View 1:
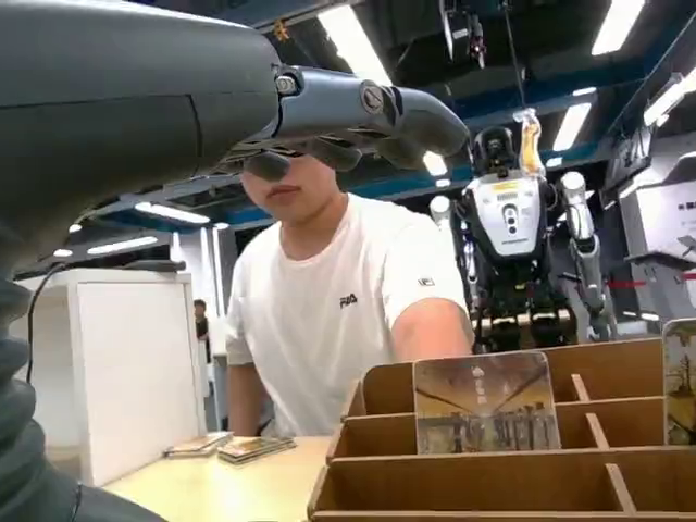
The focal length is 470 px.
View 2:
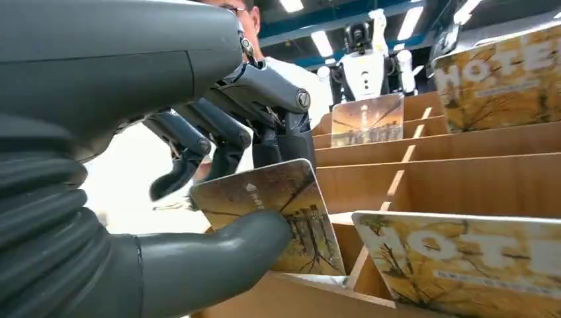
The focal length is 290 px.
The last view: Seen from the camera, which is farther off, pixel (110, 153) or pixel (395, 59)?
pixel (395, 59)
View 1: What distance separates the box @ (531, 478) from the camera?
roughly 6.2 in
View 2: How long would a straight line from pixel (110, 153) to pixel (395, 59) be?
roughly 75.7 in
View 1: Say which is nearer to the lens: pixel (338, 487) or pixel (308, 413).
pixel (338, 487)
